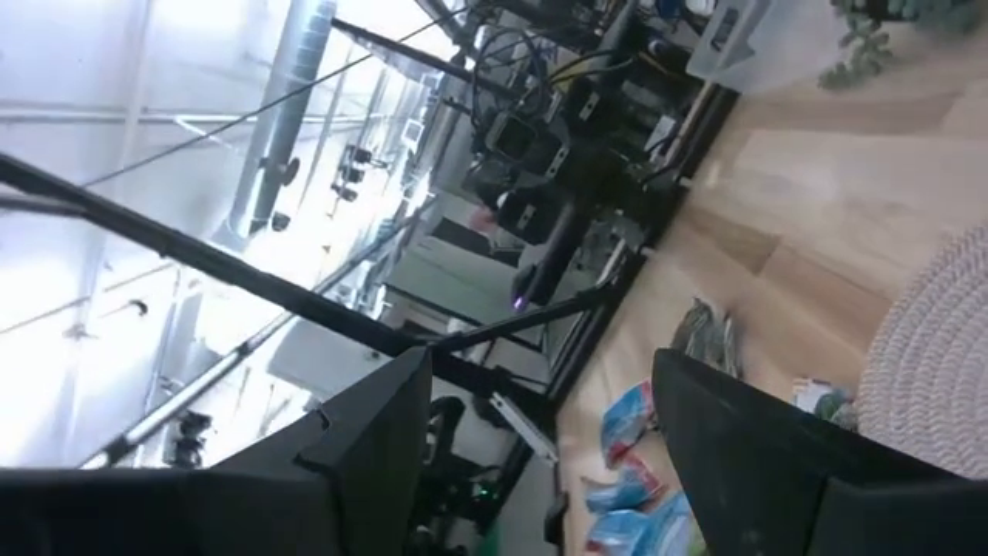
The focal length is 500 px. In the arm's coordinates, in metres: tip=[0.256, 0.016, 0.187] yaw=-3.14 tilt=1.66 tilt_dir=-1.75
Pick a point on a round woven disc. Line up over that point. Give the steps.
Round woven disc: at (923, 385)
Going straight down, the gripper lands: below the image
Offset right in the image ≈ 0.042 m
Offset up in the image ≈ 0.122 m
Image right, in the arm's axes = (cos(yaw), sin(yaw)) = (cos(-3.14), sin(-3.14)) = (-1.000, -0.002)
Image up, in the arm's axes = (-sin(yaw), cos(yaw)) = (0.002, -1.000)
Move = offset right × image right + offset up × image up = 0.042 × (-1.000, -0.002) + 0.122 × (0.002, -1.000) = (-0.042, -0.122) m
New position = tip + move = (0.256, 0.016) + (-0.042, -0.122) = (0.214, -0.106) m
Distance to move = √((-0.042)² + (-0.122)²) = 0.129 m
Lined up already (within 0.02 m)? 0.129 ≥ 0.02, so no
